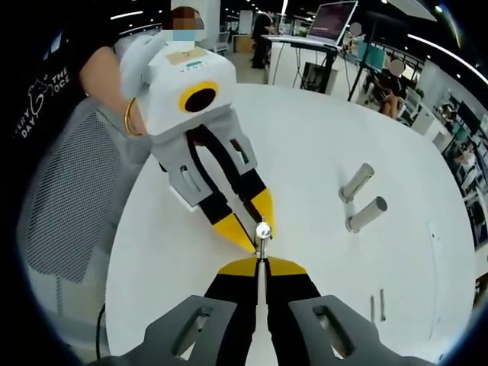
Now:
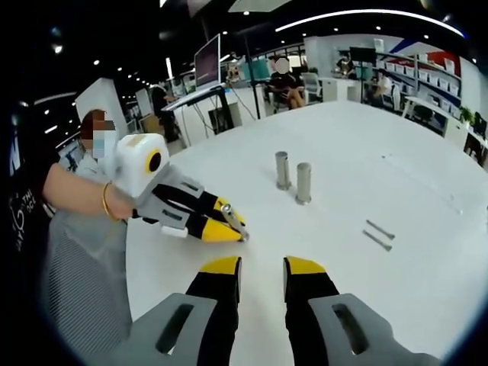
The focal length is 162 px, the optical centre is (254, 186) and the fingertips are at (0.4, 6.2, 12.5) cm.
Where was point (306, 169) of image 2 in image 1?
[381, 207]
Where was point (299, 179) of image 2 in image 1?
[367, 208]
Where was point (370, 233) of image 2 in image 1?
[374, 304]
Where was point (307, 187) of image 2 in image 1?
[367, 221]
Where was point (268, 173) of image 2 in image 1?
[339, 172]
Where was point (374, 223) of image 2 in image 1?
[383, 295]
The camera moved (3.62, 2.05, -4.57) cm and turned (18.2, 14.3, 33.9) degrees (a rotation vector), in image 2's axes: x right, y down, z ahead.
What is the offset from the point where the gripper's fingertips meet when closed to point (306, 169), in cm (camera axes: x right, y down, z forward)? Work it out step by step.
Same point in image 1: (381, 207)
Lens distortion: too large to triangulate
Depth ≈ 20.4 cm
Right of the camera ≈ 6.8 cm
Down from the camera ≈ -2.2 cm
From the fingertips = (right, down, depth) - fingertips = (6.8, -2.2, 20.4) - (0.4, 6.2, 12.5) = (6.4, -8.4, 7.9) cm
Between the fingers? no
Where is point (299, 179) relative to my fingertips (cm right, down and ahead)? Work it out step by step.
Same point in image 1: (367, 208)
Lens distortion: too large to triangulate
Depth ≈ 22.0 cm
Right of the camera ≈ 6.3 cm
Down from the camera ≈ -0.9 cm
From the fingertips = (right, down, depth) - fingertips = (6.3, -0.9, 22.0) - (0.4, 6.2, 12.5) = (5.9, -7.1, 9.5) cm
Between the fingers? no
